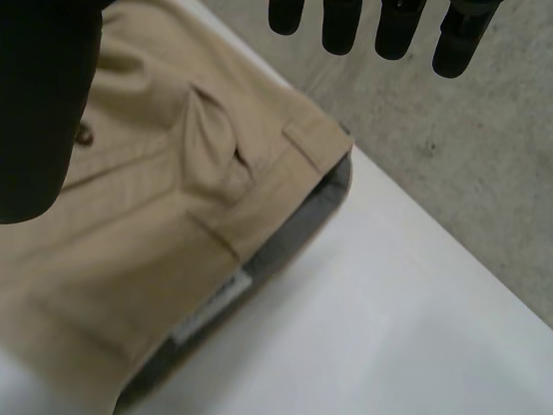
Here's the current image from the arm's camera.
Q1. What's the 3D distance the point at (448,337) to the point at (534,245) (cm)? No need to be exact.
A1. 26 centimeters

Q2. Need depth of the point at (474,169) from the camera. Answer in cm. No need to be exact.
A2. 56 centimeters

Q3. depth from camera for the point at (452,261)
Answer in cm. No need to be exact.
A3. 52 centimeters

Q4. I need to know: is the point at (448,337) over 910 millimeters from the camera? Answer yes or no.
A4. No

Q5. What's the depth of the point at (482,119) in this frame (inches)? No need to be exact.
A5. 21 inches

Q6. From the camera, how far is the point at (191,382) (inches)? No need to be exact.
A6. 8 inches

